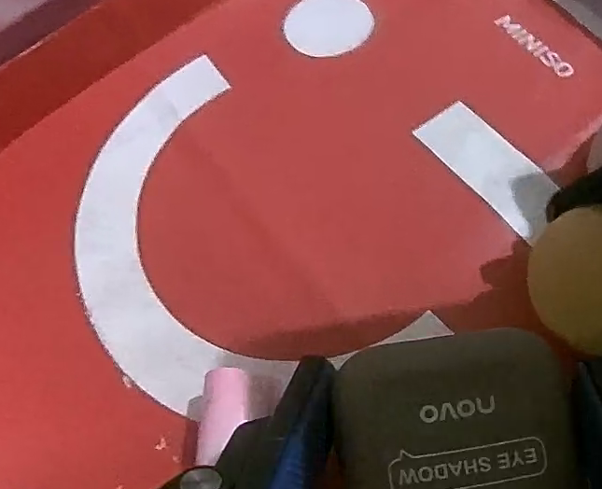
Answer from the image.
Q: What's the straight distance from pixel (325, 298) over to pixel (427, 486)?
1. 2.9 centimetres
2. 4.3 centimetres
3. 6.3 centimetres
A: 3.
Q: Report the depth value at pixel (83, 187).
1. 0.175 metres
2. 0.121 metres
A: 1.
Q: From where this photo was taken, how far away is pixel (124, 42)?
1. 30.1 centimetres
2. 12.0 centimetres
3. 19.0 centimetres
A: 3.
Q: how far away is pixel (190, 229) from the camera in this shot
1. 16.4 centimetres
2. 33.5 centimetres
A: 1.
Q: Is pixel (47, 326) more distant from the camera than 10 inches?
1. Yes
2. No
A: 2.
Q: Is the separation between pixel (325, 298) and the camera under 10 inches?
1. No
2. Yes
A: 2.
